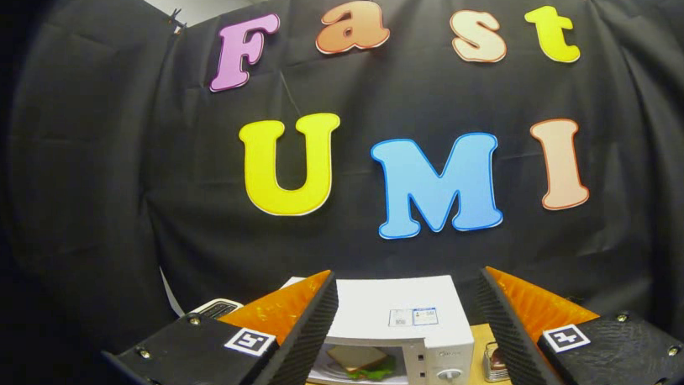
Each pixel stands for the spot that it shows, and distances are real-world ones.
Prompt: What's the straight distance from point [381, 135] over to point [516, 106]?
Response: The direct distance between point [381, 135] and point [516, 106] works out to 41.5 centimetres.

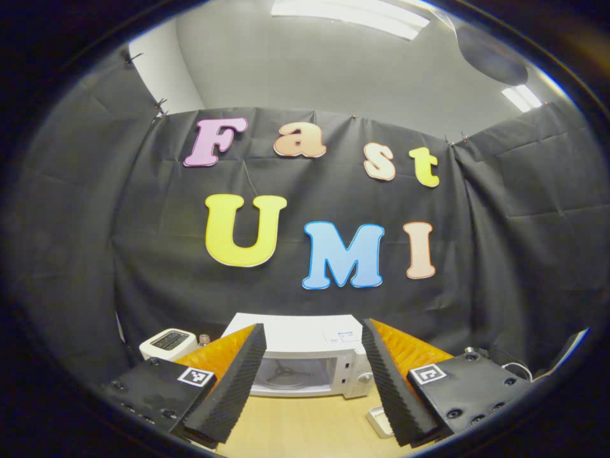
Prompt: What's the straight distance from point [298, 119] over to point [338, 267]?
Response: The direct distance between point [298, 119] and point [338, 267] works out to 88.5 centimetres.

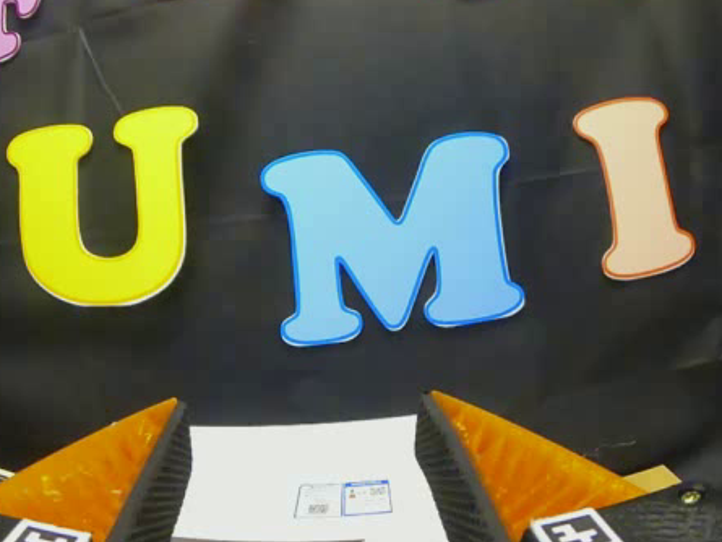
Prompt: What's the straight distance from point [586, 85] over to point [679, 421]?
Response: The direct distance between point [586, 85] and point [679, 421] works out to 64.5 centimetres.

